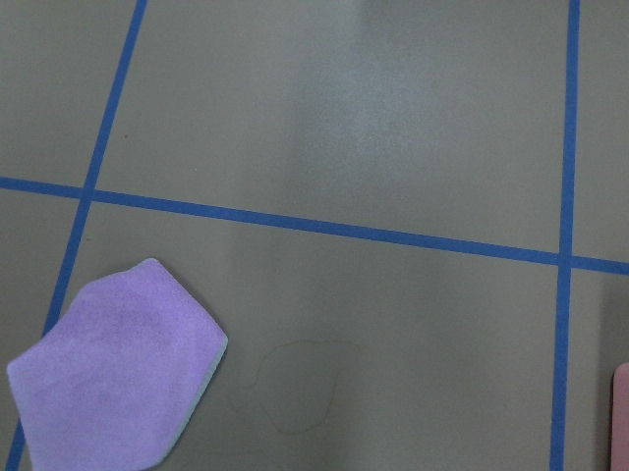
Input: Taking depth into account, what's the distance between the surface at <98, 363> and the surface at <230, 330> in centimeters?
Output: 9.9cm.
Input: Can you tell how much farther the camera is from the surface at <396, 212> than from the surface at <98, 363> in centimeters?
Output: 8.5cm.
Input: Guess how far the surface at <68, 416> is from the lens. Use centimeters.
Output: 28.9cm.
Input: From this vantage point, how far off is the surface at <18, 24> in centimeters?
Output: 42.5cm.
